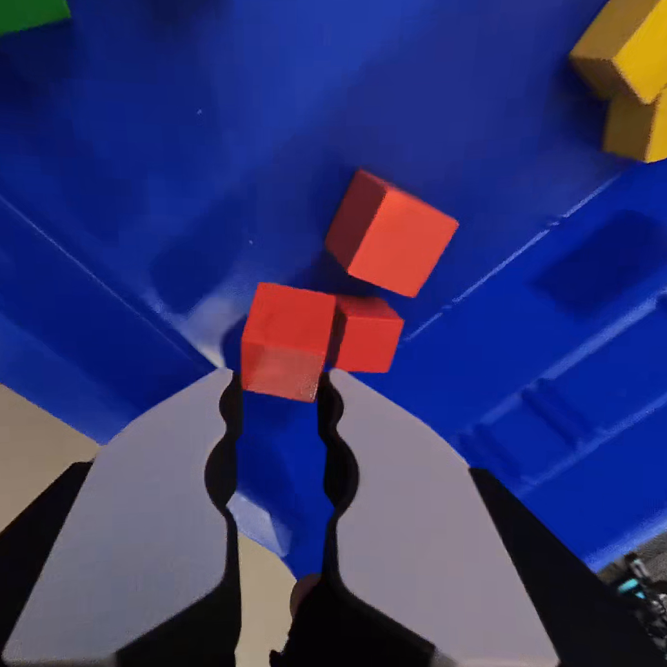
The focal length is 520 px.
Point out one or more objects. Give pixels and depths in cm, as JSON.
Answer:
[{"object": "red cube", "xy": [285, 340], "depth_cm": 12.5}, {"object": "blue box", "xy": [335, 59], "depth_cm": 15.6}]

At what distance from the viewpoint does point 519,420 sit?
0.17m

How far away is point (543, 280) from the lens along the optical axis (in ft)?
0.63

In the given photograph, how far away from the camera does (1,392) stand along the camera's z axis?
16.5 cm

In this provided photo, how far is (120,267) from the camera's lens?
159 mm

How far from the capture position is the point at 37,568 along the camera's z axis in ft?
0.21

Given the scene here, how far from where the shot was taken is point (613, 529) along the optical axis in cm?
13.4

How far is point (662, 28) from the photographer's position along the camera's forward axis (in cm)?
16.1

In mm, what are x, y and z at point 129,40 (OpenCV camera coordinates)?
(-52, -70, 136)

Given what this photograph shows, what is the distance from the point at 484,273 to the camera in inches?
8.17

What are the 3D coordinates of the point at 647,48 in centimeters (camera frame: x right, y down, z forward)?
(8.2, -7.3, 16.3)
